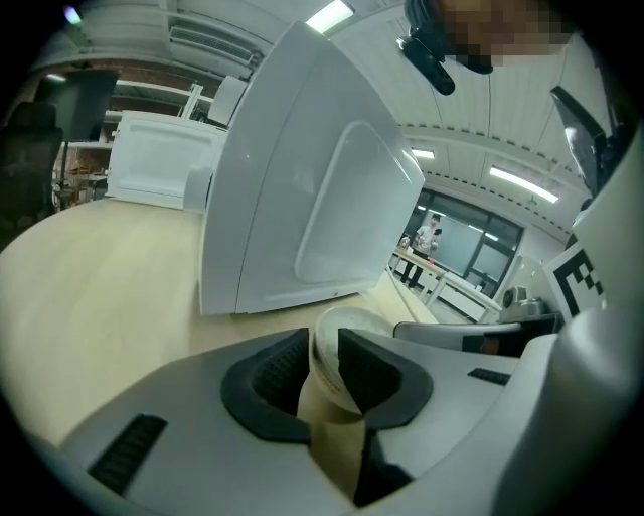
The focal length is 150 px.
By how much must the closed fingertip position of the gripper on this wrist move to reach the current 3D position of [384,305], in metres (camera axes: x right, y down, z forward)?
(0.125, 0.052, 0.200)

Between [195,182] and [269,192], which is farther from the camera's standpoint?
[195,182]

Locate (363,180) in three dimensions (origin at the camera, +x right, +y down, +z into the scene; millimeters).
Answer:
(42, -80, 146)

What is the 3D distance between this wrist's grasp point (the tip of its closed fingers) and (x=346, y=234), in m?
0.10

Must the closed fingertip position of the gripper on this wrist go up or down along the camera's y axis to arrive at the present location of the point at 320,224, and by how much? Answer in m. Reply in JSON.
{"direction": "up", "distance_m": 0.085}

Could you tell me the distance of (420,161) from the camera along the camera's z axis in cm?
303.6

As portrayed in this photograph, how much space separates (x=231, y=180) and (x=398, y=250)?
2.23 meters

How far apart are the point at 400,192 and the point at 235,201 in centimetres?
20.7

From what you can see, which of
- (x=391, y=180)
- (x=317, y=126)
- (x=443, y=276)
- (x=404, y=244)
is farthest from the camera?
(x=404, y=244)

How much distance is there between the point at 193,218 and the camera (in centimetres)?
32.8

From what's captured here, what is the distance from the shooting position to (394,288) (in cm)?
42.9

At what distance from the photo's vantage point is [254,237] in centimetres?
11.0

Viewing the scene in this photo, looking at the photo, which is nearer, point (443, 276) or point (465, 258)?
point (443, 276)

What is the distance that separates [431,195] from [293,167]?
16.625 ft

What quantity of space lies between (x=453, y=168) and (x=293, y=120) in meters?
4.28

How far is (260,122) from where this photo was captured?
73mm

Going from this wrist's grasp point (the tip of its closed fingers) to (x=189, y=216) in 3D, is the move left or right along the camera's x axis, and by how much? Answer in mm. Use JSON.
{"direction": "left", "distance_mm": 373}

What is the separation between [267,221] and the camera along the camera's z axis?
0.362 feet

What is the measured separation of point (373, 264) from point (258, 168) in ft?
0.68

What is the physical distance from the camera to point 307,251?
148 millimetres

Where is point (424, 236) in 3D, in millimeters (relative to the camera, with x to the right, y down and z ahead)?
(1802, -379, 2434)

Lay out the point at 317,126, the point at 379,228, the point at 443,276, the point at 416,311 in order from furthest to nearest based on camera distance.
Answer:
the point at 443,276 → the point at 416,311 → the point at 379,228 → the point at 317,126

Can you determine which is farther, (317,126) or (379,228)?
(379,228)

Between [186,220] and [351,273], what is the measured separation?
0.41 m

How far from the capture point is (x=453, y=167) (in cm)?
249.5

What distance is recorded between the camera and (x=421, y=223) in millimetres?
3927

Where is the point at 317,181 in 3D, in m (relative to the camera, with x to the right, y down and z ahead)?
(-0.005, -0.063, 0.118)
